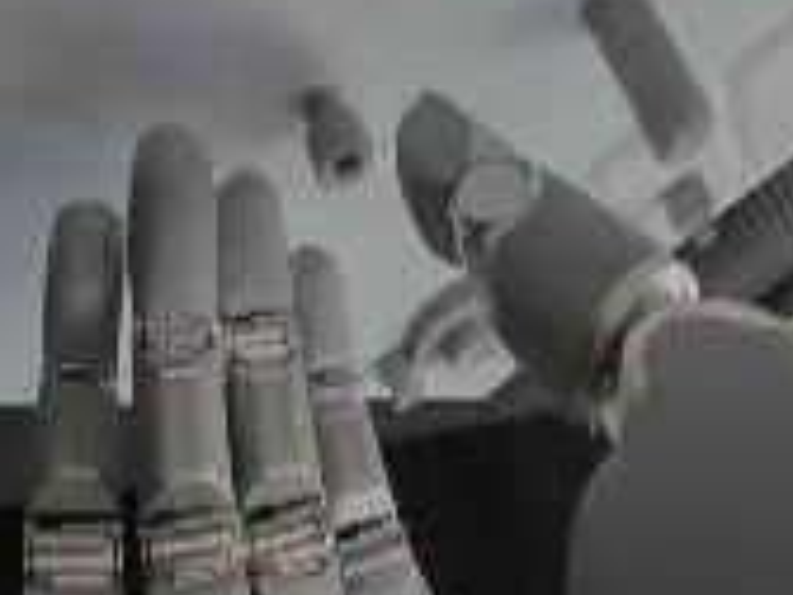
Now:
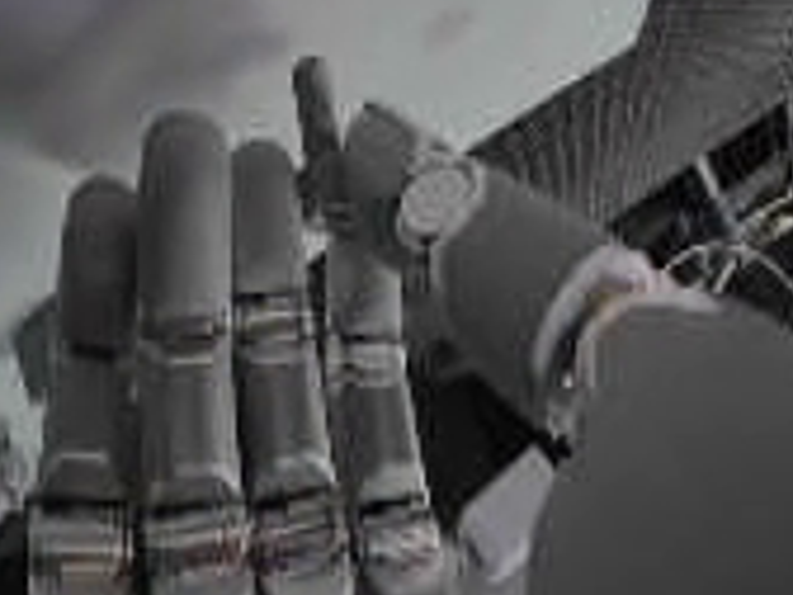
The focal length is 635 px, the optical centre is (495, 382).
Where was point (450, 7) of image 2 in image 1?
out of view
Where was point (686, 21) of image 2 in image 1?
out of view
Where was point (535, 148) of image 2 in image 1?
out of view
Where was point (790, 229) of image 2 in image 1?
out of view
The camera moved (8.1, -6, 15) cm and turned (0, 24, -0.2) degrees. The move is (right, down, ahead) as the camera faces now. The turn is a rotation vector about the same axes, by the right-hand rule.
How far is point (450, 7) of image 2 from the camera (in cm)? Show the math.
Same point in image 1: out of view, so can't triangulate
Depth by eye: about 15.1 cm
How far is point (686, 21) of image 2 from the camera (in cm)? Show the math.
Same point in image 1: out of view, so can't triangulate
Depth by eye: about 26.5 cm
